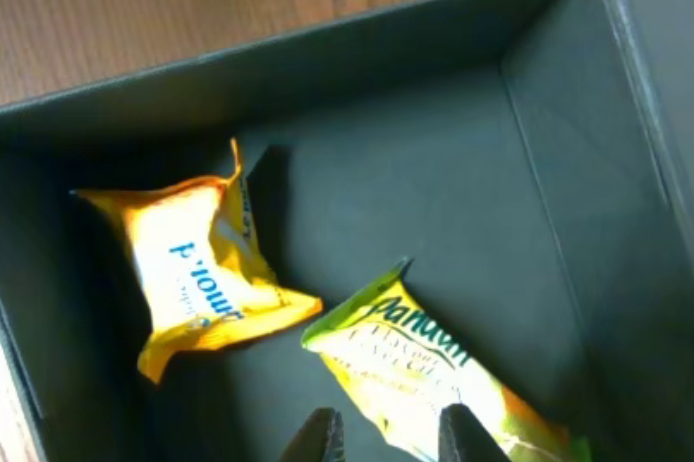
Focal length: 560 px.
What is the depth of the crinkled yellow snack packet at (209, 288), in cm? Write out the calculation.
Real span ≈ 5.8 cm
Edge pixels: (167, 188), (233, 343)
Span in the image = √((233 − 167)² + (343 − 188)²) = 168 px
Depth = focal length × real span ÷ span in the image = 560 × 5.8 ÷ 168 = 19.3 cm
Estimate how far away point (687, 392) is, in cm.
17.8
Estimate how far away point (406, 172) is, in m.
0.227
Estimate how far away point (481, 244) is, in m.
0.231
